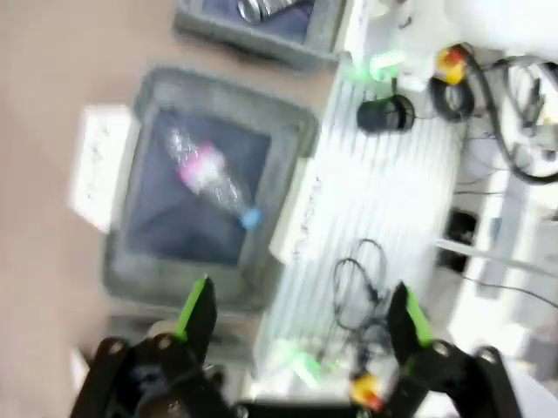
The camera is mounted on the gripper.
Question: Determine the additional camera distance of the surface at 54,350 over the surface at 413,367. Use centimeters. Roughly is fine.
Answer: 23 centimeters

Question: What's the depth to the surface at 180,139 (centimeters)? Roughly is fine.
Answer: 37 centimeters

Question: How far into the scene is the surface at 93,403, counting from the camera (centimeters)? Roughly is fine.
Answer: 6 centimeters

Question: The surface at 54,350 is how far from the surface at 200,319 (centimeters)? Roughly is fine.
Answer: 36 centimeters

